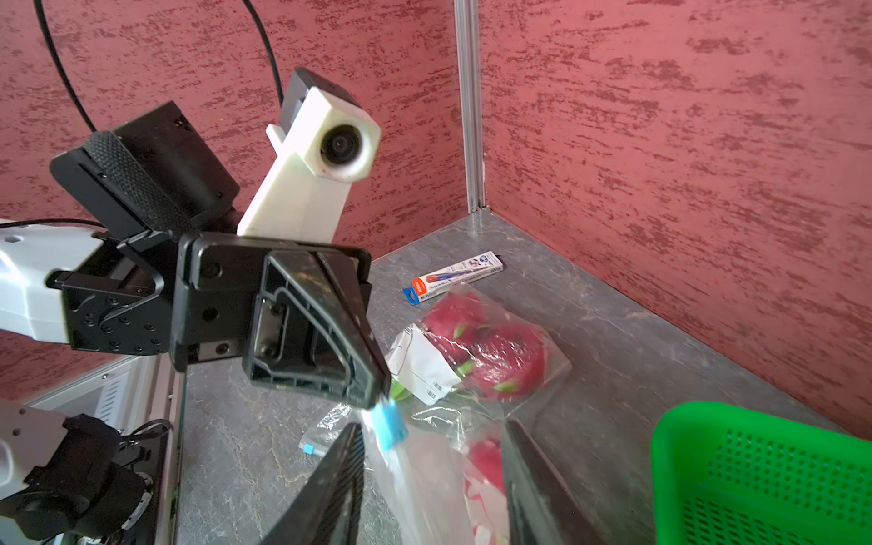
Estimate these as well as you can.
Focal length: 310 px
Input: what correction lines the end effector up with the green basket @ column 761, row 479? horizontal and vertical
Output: Right by 0.324 m; down by 0.221 m.
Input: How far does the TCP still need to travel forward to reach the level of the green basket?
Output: About 0.122 m.
